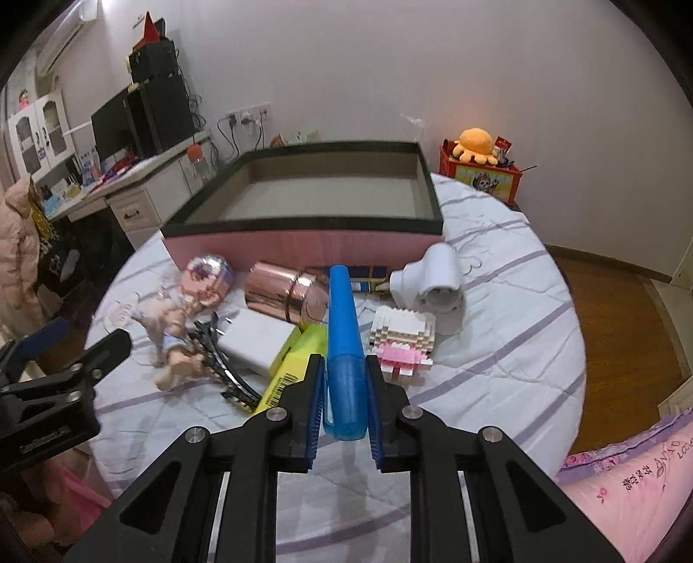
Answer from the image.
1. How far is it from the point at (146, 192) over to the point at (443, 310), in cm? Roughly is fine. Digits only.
112
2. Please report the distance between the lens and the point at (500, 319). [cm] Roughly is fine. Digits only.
19
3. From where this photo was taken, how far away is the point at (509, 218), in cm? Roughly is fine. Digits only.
29
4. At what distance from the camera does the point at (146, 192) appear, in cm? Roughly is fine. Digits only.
78
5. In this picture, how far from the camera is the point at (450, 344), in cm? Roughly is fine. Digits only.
18
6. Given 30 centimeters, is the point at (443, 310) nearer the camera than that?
yes
